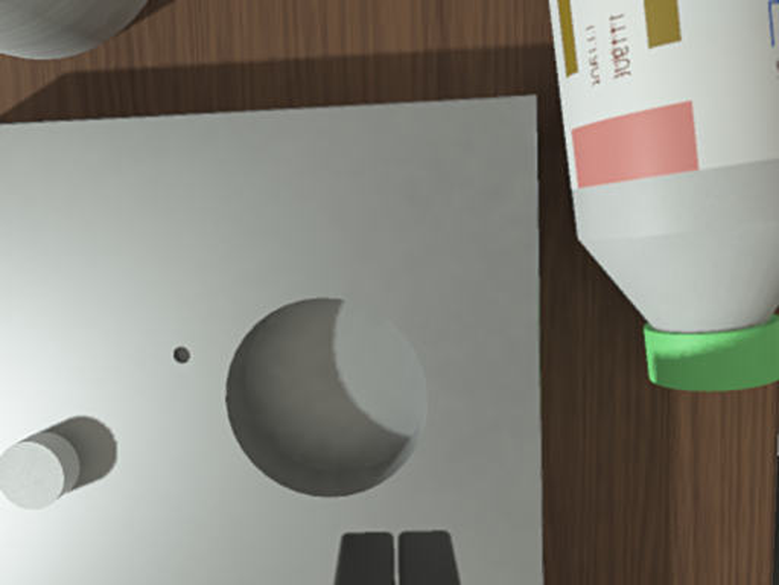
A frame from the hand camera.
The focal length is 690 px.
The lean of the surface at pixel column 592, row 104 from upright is 29 degrees.
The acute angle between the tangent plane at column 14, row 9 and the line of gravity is 3 degrees.
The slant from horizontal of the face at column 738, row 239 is 32 degrees.
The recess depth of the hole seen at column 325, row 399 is 2 cm.
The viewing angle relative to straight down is 8 degrees.
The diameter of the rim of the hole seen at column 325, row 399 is 5 cm.
